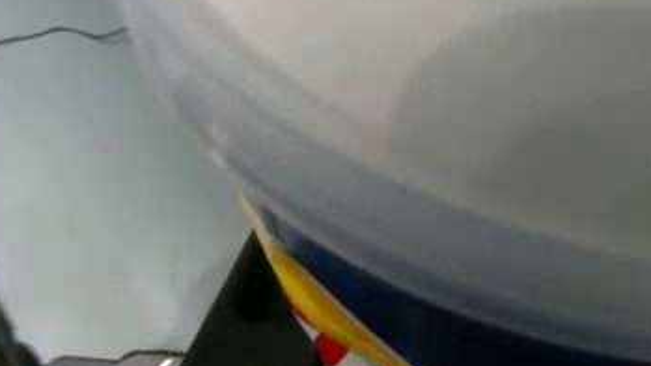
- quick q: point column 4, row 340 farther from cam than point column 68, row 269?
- No.
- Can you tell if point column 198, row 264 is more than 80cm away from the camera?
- Yes.
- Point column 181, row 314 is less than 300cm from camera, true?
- Yes.
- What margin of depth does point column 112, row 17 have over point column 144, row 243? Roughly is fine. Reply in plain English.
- The difference in camera distance, point column 112, row 17 minus point column 144, row 243, is 20cm.
